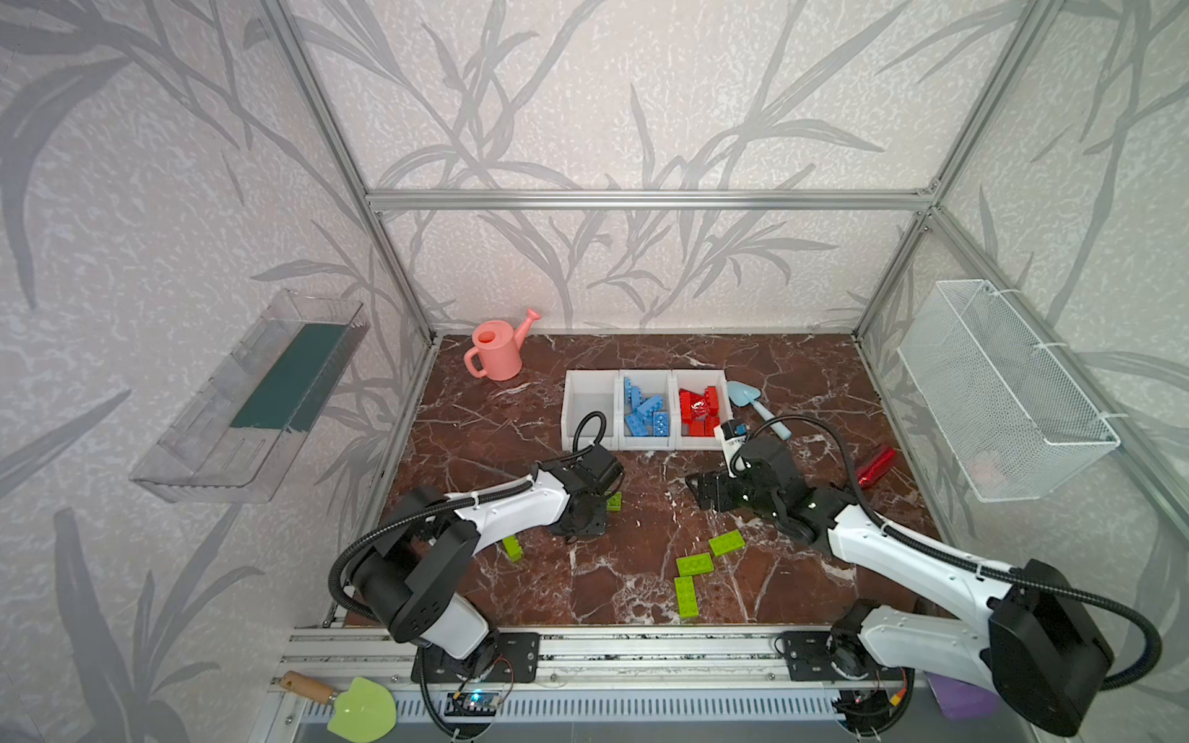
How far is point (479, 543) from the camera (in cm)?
46.1
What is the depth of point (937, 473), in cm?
99.0
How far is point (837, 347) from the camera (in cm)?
120.2
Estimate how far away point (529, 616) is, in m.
0.795
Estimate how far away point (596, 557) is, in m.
0.858
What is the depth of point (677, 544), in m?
0.874
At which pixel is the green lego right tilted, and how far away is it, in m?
(726, 543), 0.868 m
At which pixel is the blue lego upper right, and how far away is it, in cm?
(659, 423), 99.9 cm
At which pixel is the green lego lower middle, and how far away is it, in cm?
(693, 564), 83.9 cm
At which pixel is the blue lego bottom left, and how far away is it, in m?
(639, 425), 1.025 m
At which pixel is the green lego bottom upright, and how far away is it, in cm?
(688, 602), 79.3 cm
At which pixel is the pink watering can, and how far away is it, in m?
(496, 354), 1.067 m
